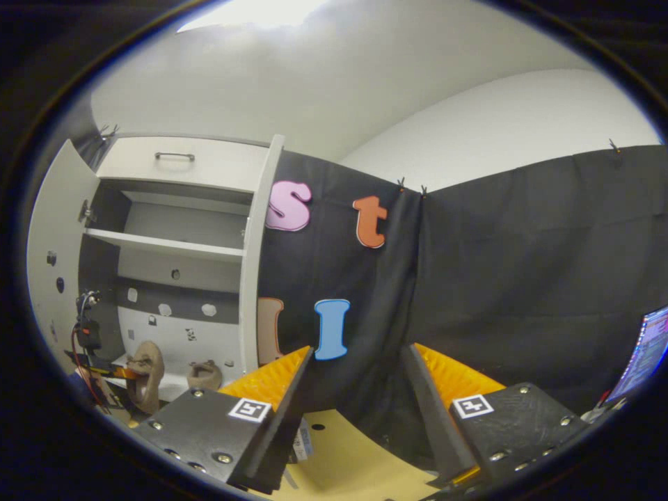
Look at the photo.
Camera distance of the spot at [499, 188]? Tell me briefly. The spot at [499, 188] sits 77cm from the camera.
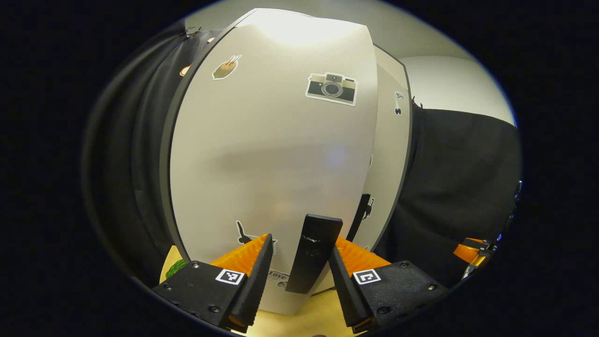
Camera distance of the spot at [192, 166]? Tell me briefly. The spot at [192, 166] sits 14cm from the camera.
